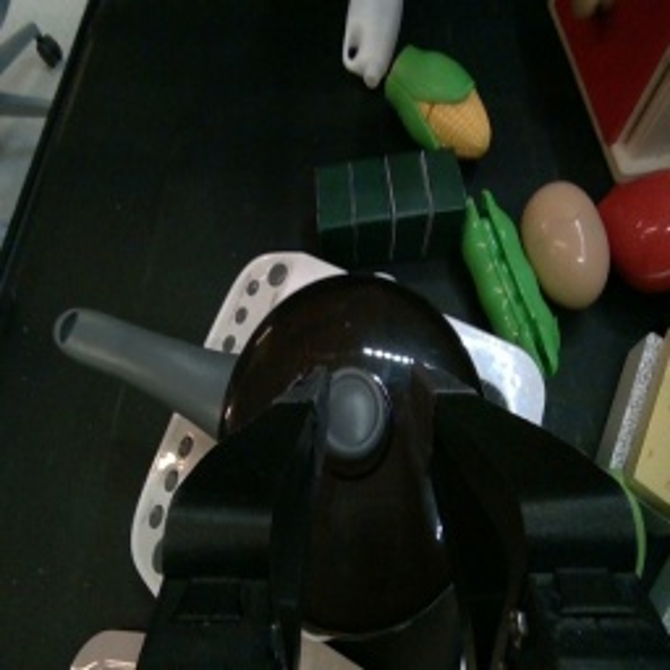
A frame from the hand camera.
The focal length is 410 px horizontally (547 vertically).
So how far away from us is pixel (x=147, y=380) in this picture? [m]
0.18 metres
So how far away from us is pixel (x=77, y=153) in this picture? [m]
0.32 metres
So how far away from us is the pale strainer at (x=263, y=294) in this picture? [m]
0.24 metres
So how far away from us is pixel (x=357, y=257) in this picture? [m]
0.26 metres
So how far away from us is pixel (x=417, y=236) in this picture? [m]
0.26 metres
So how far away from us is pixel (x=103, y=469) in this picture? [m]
0.23 metres
